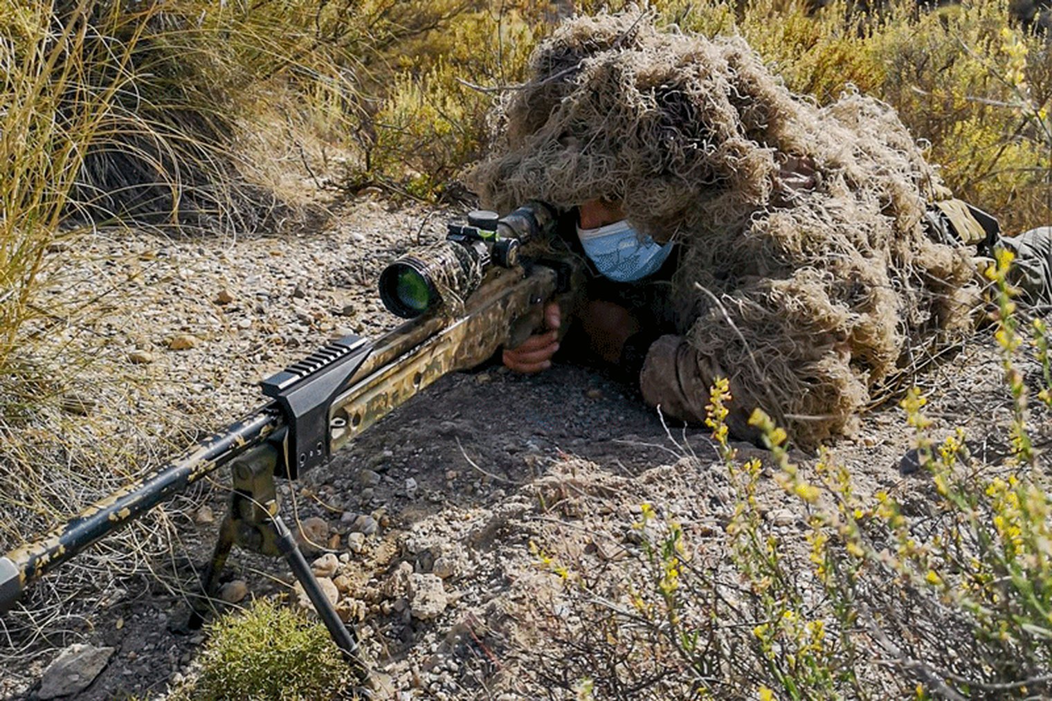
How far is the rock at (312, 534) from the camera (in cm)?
290.6
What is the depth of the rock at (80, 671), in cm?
252.3
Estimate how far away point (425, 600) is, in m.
2.592
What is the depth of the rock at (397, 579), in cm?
267.4
